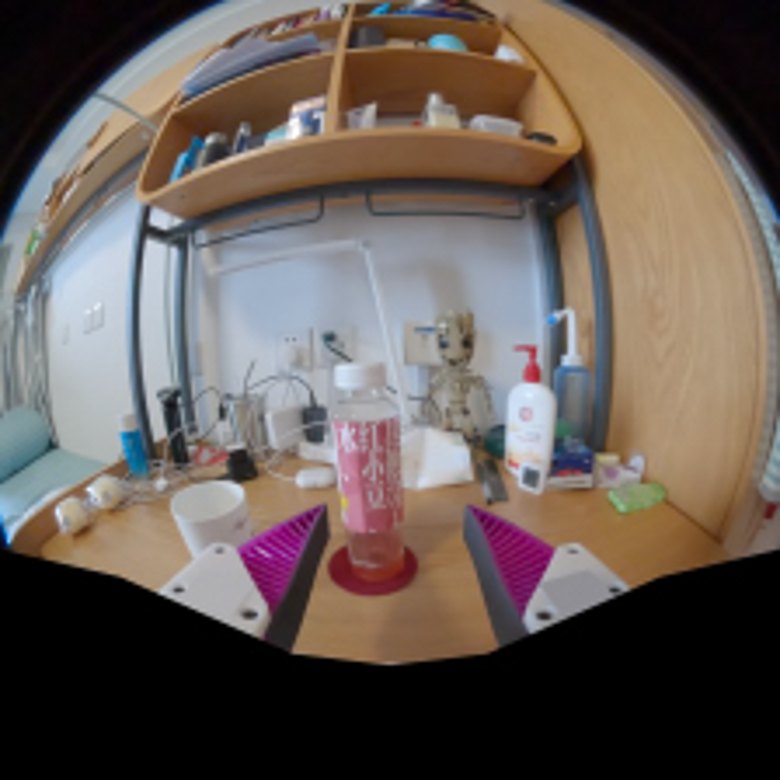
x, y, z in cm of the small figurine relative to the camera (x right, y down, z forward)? 10.2, -8.1, 45.3
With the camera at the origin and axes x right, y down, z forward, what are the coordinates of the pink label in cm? -1.7, 4.6, 21.1
